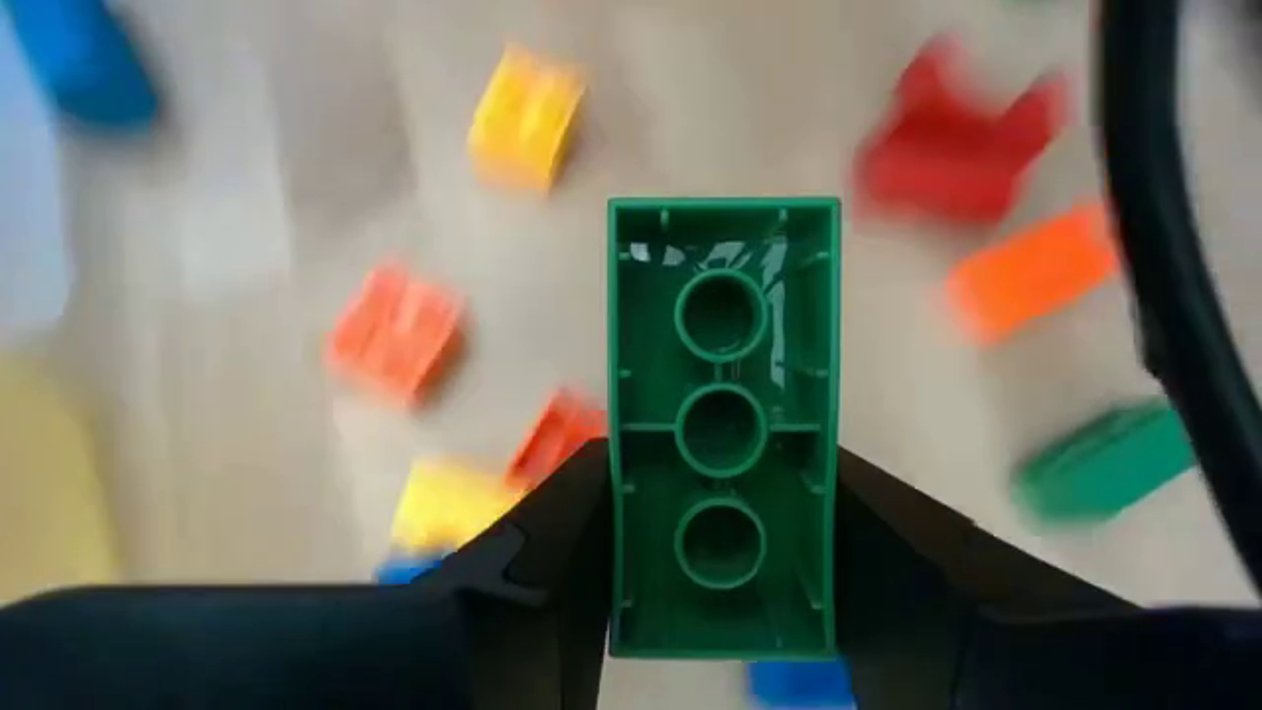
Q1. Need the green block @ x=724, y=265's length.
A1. 63mm.

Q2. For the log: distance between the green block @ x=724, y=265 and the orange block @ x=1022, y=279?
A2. 200mm.

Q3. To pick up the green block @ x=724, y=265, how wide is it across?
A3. 30mm.

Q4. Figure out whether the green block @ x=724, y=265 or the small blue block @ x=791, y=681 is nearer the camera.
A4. The green block.

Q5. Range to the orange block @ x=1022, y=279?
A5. 241mm.

